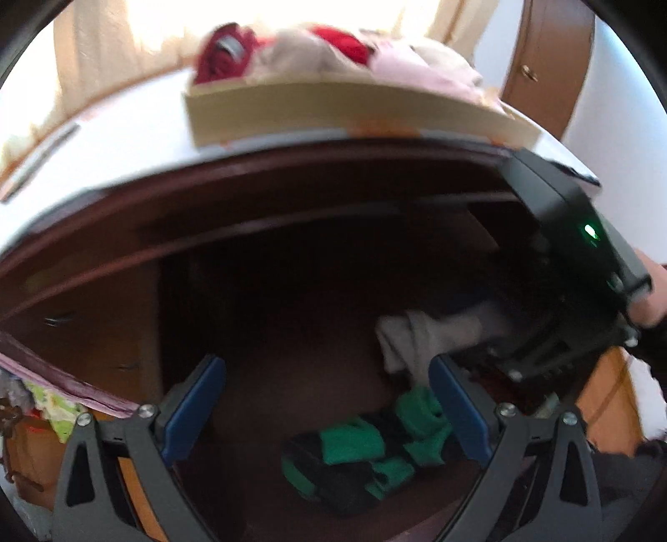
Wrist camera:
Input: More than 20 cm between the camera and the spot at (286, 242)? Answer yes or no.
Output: Yes
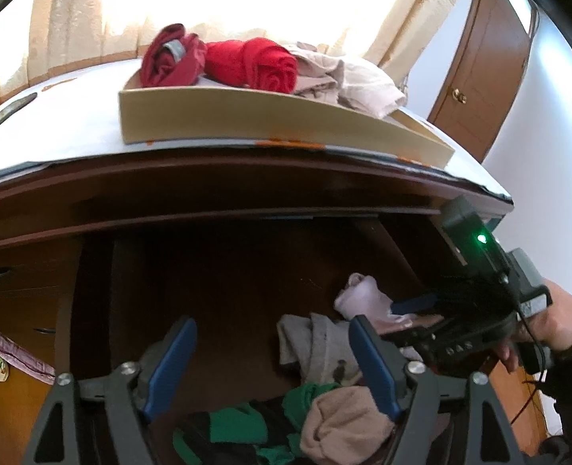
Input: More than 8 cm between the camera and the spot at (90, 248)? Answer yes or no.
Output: Yes
